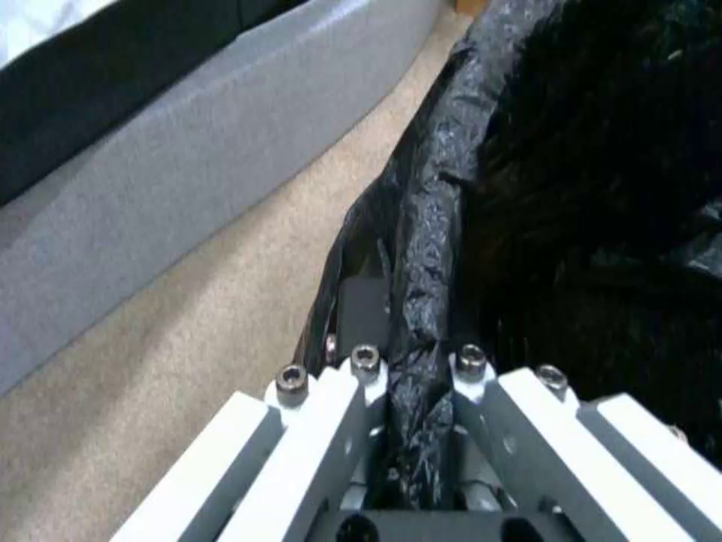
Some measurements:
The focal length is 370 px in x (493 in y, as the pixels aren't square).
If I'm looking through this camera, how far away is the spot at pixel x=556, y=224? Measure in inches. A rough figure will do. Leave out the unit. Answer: 8
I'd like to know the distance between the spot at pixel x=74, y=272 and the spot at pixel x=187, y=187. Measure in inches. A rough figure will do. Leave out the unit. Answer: 5
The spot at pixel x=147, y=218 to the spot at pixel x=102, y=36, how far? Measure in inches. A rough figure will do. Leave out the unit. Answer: 7
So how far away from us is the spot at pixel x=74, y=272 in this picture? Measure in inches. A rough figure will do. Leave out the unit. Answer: 16
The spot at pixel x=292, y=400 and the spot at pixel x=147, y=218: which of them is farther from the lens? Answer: spot at pixel x=147, y=218
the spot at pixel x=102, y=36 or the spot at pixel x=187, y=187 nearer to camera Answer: spot at pixel x=102, y=36
